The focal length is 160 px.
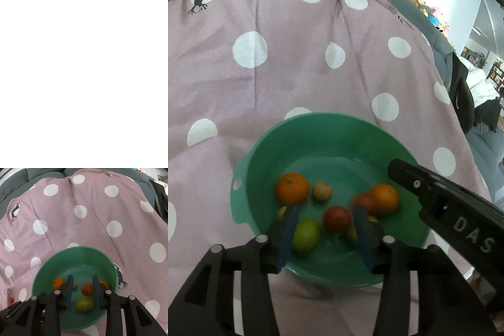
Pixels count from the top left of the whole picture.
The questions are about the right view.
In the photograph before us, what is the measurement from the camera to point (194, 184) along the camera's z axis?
16.6 centimetres

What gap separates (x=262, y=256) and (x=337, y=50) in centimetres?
40.4

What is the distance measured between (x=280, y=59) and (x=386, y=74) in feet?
0.79

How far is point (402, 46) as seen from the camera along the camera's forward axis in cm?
30.1

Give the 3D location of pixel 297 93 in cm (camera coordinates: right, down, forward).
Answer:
(-8.0, -15.8, 30.3)

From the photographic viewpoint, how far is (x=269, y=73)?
240 millimetres

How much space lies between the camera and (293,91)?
11.74 inches

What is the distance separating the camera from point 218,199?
0.519 ft

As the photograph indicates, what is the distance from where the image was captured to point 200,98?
180 millimetres

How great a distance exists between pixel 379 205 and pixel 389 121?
21.7cm

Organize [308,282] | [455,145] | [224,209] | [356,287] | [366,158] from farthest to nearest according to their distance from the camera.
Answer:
1. [455,145]
2. [366,158]
3. [224,209]
4. [308,282]
5. [356,287]

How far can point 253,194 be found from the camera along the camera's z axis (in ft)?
0.43

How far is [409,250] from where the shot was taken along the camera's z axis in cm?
6.9

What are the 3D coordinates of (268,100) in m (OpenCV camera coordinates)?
(-0.132, -0.135, 0.273)

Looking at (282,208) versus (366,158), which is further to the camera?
(366,158)

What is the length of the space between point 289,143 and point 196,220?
17.0 cm

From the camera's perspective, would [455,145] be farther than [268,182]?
Yes
